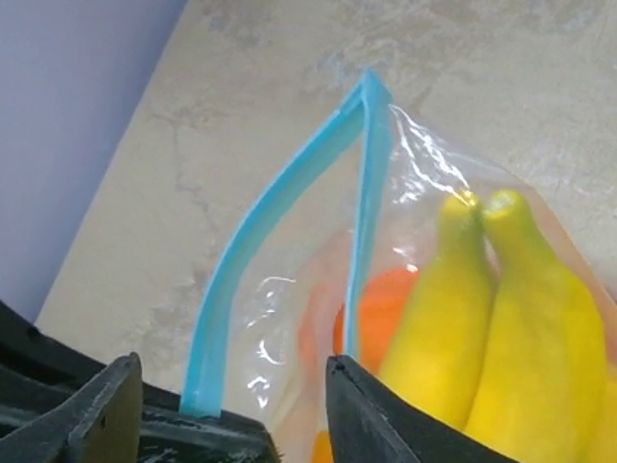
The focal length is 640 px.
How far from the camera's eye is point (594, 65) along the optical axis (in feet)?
1.308

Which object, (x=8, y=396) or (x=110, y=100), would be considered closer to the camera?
(x=8, y=396)

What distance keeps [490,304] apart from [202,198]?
0.366 metres

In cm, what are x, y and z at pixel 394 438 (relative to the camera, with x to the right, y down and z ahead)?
(1.2, 3.0, 9.1)

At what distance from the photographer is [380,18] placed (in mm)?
499

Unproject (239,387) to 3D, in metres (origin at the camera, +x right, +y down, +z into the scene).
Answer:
(-0.050, 0.112, 0.448)

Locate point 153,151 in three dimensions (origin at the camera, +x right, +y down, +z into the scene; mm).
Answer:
(-147, -75, 593)

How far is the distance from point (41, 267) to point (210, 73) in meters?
0.258

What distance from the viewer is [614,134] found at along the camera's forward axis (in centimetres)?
37.9

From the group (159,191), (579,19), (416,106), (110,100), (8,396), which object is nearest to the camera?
(8,396)

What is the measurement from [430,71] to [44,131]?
35.9 centimetres

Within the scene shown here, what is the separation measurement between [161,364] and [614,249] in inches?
13.03

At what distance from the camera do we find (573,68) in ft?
1.327

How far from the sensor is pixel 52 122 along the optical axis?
59.2 cm

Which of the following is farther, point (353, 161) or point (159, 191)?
point (159, 191)

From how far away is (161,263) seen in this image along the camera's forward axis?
0.539 meters

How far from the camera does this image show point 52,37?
1.875 ft

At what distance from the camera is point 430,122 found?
44.4 centimetres

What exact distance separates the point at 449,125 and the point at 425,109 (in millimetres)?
23

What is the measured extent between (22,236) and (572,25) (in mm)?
497

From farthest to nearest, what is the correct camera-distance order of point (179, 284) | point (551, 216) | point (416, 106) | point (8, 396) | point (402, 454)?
1. point (179, 284)
2. point (416, 106)
3. point (551, 216)
4. point (8, 396)
5. point (402, 454)

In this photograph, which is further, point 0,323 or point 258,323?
point 258,323

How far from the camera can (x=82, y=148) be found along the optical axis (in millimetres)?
623
